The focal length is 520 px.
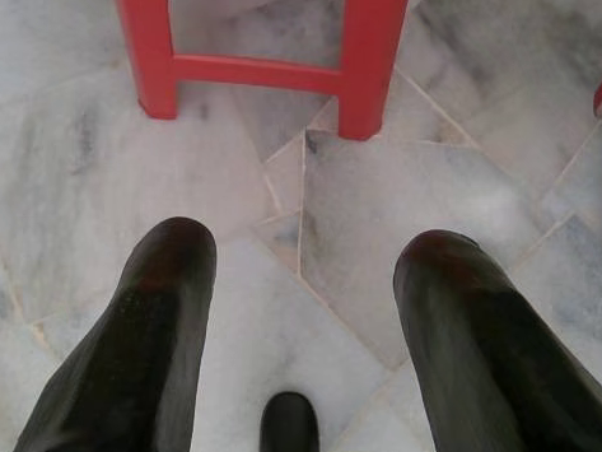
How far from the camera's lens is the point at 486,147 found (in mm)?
743

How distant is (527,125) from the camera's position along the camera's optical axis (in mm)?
756

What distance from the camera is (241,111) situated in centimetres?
73.7

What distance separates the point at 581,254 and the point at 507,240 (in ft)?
0.326

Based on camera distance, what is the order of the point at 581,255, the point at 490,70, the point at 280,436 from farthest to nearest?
the point at 490,70, the point at 581,255, the point at 280,436

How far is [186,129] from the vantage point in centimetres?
72.6

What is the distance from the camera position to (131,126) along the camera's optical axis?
0.724 m

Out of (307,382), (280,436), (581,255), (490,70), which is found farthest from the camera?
(490,70)

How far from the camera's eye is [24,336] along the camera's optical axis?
2.106 feet

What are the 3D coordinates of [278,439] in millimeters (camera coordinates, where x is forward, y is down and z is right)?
(584, 243, -26)

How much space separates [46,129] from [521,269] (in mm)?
681

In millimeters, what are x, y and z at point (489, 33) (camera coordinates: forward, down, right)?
(794, -287, 280)

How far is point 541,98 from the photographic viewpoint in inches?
30.28

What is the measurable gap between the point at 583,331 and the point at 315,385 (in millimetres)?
354

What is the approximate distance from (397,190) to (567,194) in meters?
0.234

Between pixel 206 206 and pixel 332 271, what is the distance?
0.190m

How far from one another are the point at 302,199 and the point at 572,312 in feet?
1.250

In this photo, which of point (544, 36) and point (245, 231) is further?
point (544, 36)

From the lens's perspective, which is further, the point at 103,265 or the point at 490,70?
the point at 490,70

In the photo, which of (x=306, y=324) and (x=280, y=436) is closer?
(x=280, y=436)

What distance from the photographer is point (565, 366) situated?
0.066m

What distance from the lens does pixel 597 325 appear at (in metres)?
0.688

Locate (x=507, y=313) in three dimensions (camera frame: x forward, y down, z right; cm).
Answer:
(7.4, 1.2, 2.9)
